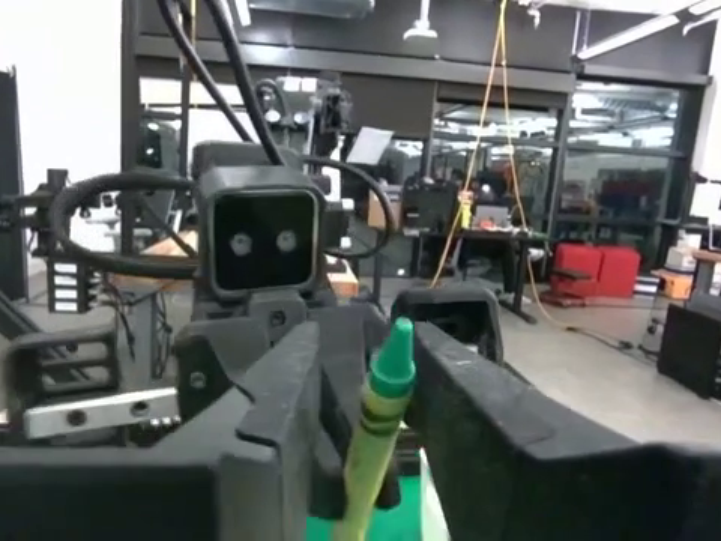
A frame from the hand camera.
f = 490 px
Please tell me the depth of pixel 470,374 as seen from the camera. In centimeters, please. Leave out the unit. 8.2
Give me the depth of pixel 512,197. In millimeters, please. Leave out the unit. 4816
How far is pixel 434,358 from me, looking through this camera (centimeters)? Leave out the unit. 8.9
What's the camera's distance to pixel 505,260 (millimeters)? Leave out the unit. 4408
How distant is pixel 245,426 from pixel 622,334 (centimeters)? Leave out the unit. 446.5
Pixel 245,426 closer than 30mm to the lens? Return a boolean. False
